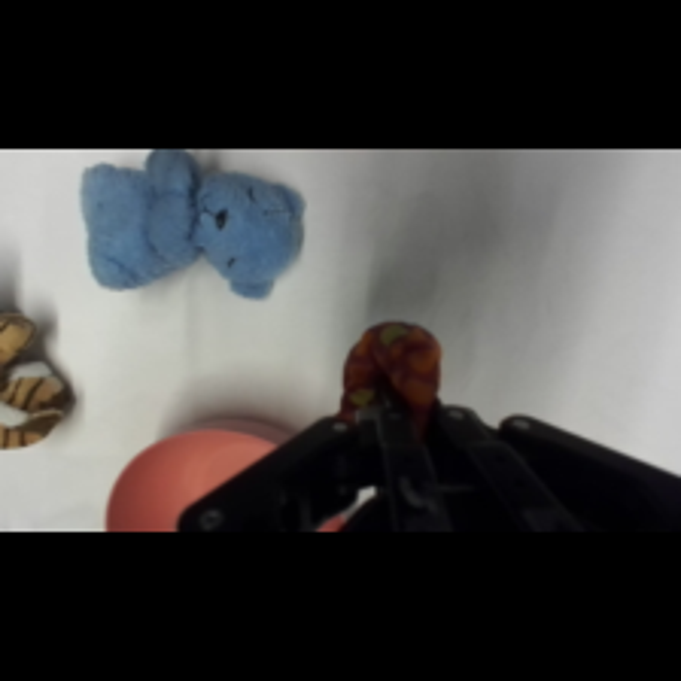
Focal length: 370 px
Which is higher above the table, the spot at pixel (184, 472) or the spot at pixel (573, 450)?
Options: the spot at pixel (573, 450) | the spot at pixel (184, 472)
the spot at pixel (573, 450)
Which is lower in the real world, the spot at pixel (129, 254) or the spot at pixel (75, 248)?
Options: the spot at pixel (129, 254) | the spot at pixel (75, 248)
the spot at pixel (75, 248)
